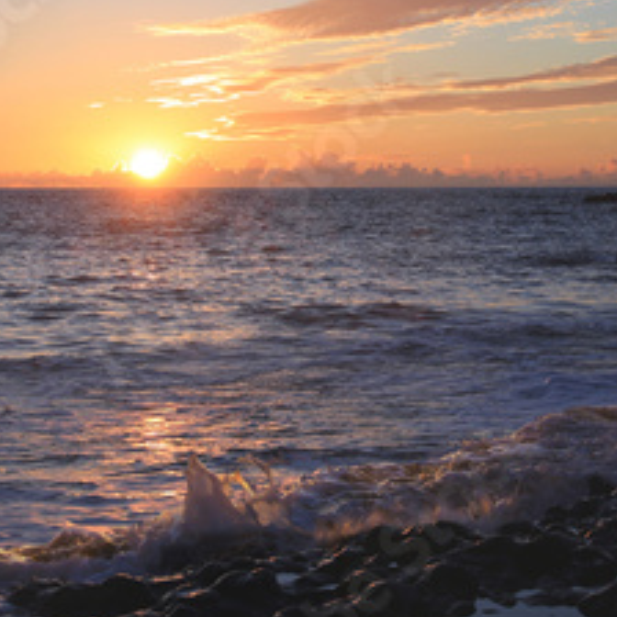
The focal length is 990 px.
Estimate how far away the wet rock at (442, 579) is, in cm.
572.7
